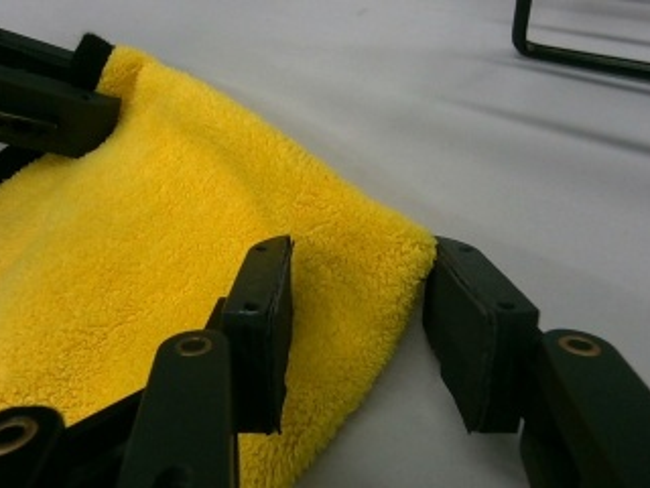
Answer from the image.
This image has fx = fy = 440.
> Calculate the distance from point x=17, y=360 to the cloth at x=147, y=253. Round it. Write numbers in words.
four centimetres
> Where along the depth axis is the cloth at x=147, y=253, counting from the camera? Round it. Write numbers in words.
eleven centimetres
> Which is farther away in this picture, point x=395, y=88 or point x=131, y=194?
point x=395, y=88
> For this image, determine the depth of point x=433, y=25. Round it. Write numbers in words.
sixteen centimetres
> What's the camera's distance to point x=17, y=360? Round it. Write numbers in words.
ten centimetres
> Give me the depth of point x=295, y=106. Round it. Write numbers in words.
sixteen centimetres
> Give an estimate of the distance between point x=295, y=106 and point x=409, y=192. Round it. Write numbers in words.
five centimetres
